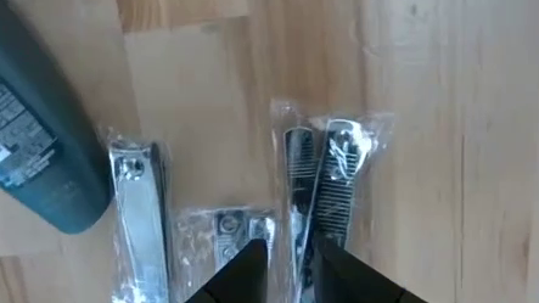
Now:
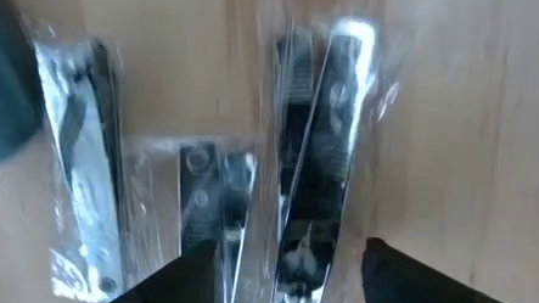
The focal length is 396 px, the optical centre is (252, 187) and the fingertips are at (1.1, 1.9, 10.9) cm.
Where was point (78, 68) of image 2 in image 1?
[138, 162]
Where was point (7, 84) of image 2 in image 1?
[87, 176]
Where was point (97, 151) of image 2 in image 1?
[152, 220]
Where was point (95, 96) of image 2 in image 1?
[150, 182]
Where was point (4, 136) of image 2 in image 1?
[81, 213]
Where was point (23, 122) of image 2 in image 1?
[97, 202]
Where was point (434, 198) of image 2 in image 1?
[417, 248]
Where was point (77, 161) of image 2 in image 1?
[136, 228]
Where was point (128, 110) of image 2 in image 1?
[174, 189]
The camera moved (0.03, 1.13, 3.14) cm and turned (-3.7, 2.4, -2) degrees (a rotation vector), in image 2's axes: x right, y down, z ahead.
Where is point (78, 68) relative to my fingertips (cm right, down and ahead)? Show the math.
Match in image 1: (138, 162)
Lens distortion: small
Without the rotation = (138, 162) rotated by (3.7, -2.4, 2) degrees = (120, 131)
Disparity in y = 131 - 68 = 63 px
Pixels from centre = 131 - 187 = -56 px
Depth = (focal length * move down - pixels from centre * move ahead) / disparity = (396 * 1.13 - (-56) * 3.14) / 63 = (447.48 - (-175.84)) / 63 = 623.32 / 63 = 9.9 cm
Right of the camera = (x - centre x) * depth / focal length = (78 - 252) * 9.9 / 396 = -4.4 cm
Down from the camera = (y - centre y) * depth / focal length = (68 - 187) * 9.9 / 396 = -3.0 cm
From the fingertips = (right, down, depth) - fingertips = (-4.4, -3.0, 9.9) - (1.1, 1.9, 10.9) = (-5.5, -4.9, -1.0) cm
If I closed now, would that point be between the fingertips? no
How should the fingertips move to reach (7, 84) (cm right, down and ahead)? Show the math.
Match in image 1: (87, 176)
Lens distortion: small
Without the rotation = (87, 176) rotated by (3.7, -2.4, 2) degrees = (67, 144)
Disparity in x = 67 - 7 = 60 px
Pixels from centre = 67 - 252 = -185 px
Depth = (focal length * move right - pixels from centre * move ahead) / disparity = (396 * 0.03 - (-185) * 3.14) / 60 = (11.88 - (-580.9)) / 60 = 592.78 / 60 = 9.9 cm
Right of the camera = (x - centre x) * depth / focal length = (7 - 252) * 9.9 / 396 = -6.1 cm
Down from the camera = (y - centre y) * depth / focal length = (84 - 187) * 9.9 / 396 = -2.6 cm
From the fingertips = (right, down, depth) - fingertips = (-6.1, -2.6, 9.9) - (1.1, 1.9, 10.9) = (-7.2, -4.5, -1.0) cm
If I closed now, would that point be between the fingertips? no
